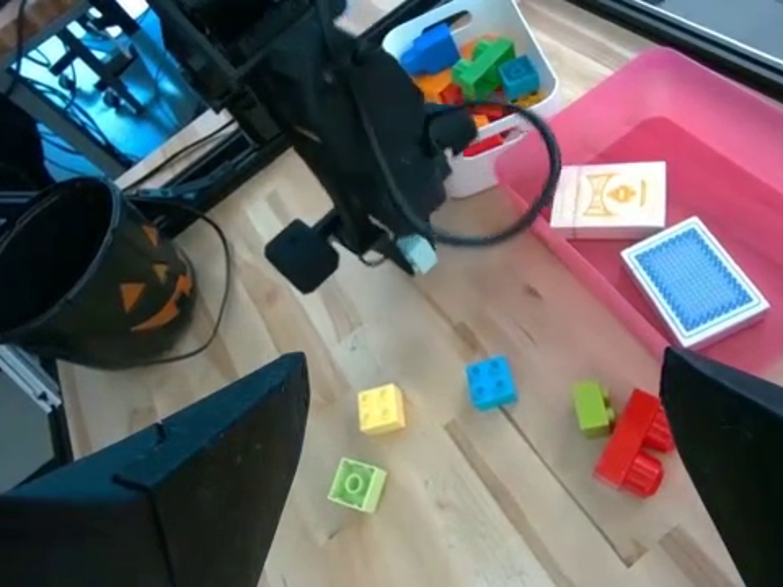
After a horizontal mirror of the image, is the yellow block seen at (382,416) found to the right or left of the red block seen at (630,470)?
Right
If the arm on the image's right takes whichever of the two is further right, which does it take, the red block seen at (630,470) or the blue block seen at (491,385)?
The red block
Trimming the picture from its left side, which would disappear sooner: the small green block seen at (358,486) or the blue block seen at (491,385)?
The small green block
